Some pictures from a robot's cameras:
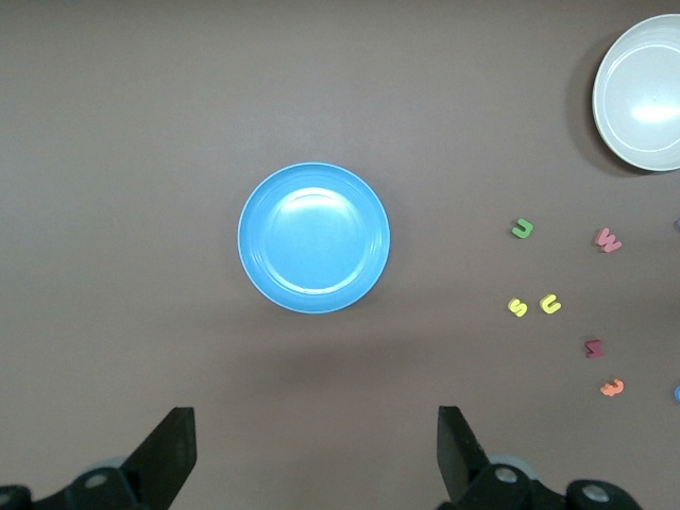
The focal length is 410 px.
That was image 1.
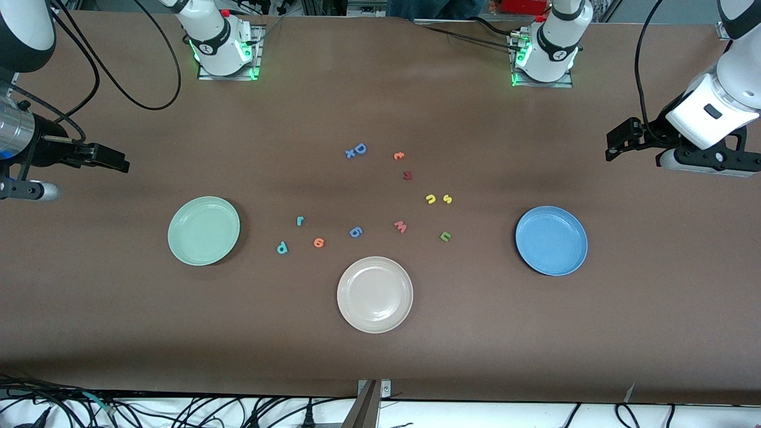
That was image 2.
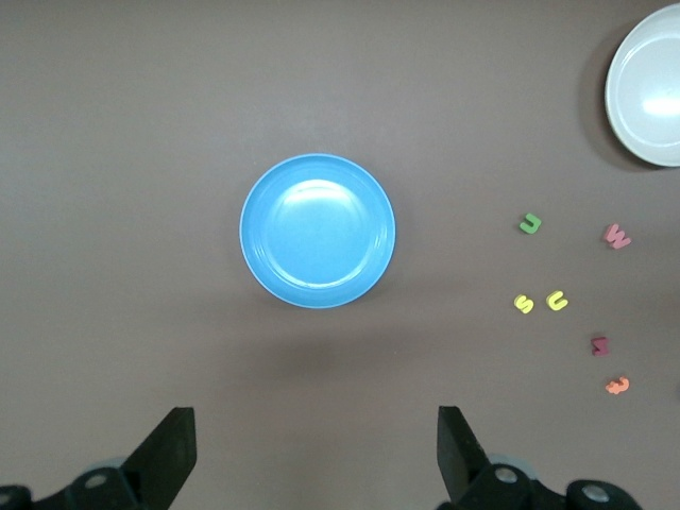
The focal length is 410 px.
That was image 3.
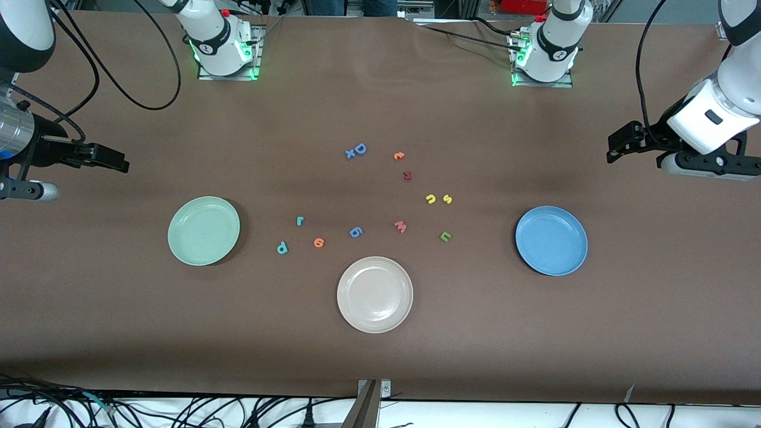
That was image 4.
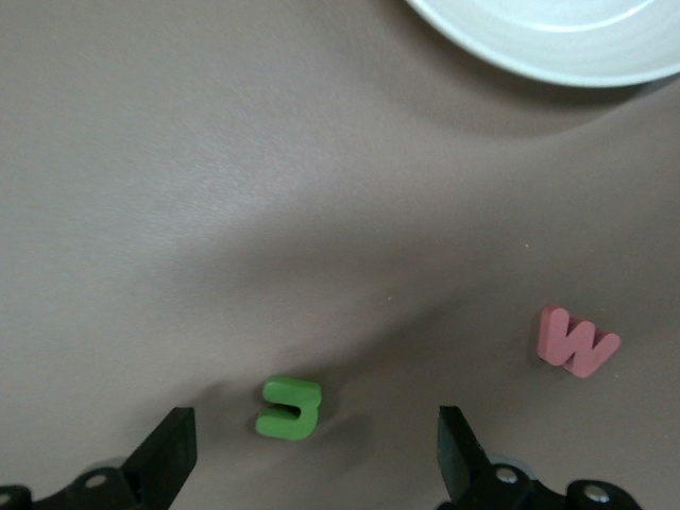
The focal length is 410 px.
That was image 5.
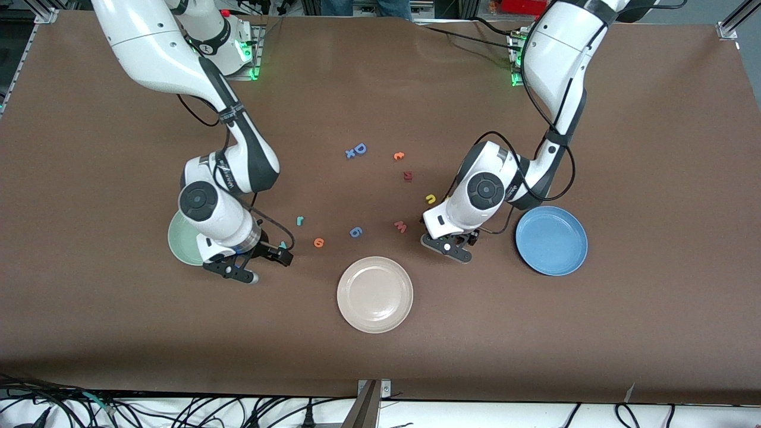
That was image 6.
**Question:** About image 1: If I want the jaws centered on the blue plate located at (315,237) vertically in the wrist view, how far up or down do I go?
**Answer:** Up by 2.3 in

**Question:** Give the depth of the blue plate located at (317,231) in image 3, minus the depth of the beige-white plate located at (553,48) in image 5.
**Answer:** 14.9 in

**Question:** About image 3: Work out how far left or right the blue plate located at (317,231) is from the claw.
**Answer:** Left by 1.0 in

